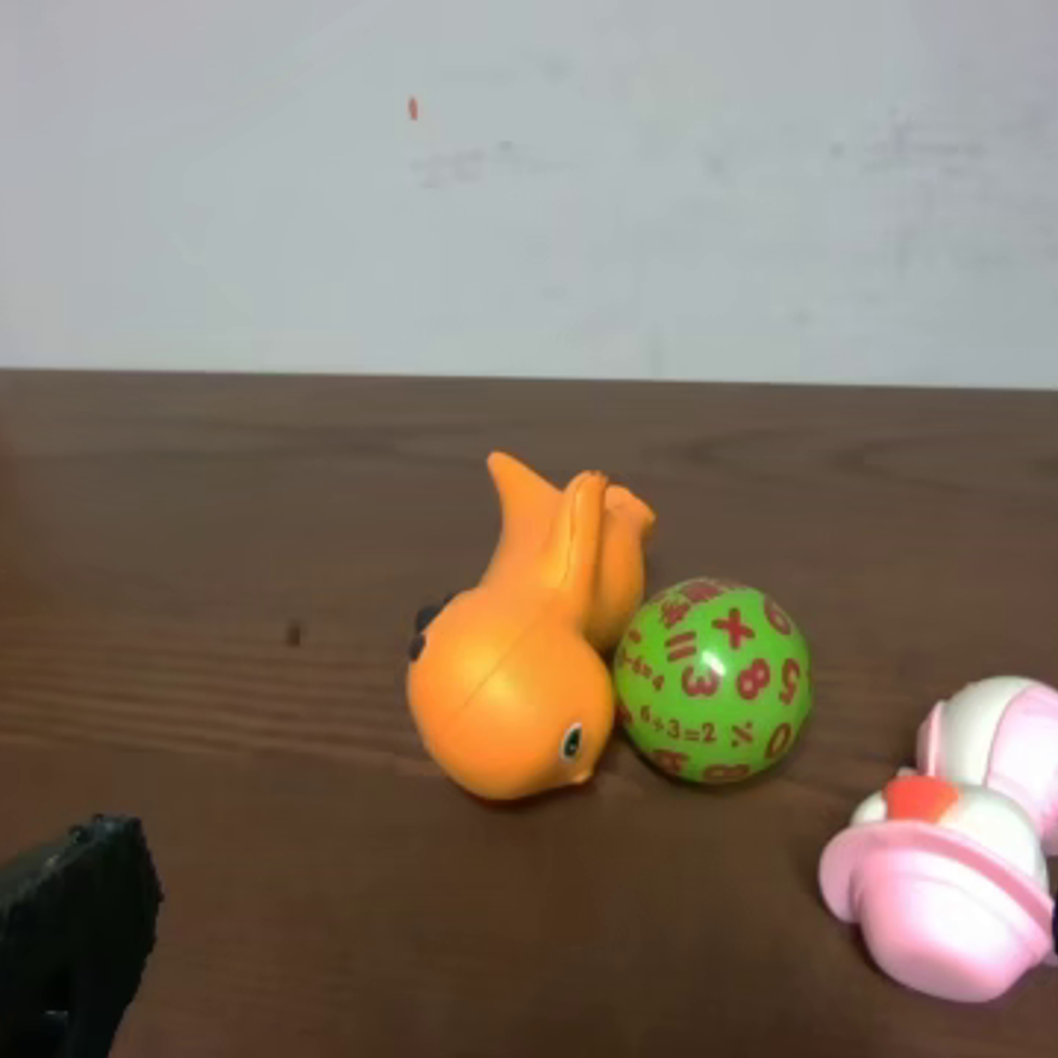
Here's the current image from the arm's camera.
Question: Which side of the orange toy located at (506, 680), right or left from the camera's view, is nearer to the green ball for a hand to reach in?
Answer: right

Question: If you convert top-origin pixel y to y-up coordinates using y' = height - y, which has the larger y', the pink-and-white toy located at (930, 871) or the green ball?
Answer: the green ball

Question: After mirroring the image left-to-right, would the orange toy located at (506, 680) sit to the right or left of the green ball?
Answer: right

Question: Want the pink-and-white toy located at (930, 871) closer to the image centre? Push it from which side, left or right?
Answer: right

Question: After spinning the image half a turn, is the pink-and-white toy located at (930, 871) on the right-hand side?
Answer: no

Question: Reading the image line by line, starting at the top like a page of text, which of the orange toy located at (506, 680) or the pink-and-white toy located at (930, 871) comes later?
Answer: the pink-and-white toy

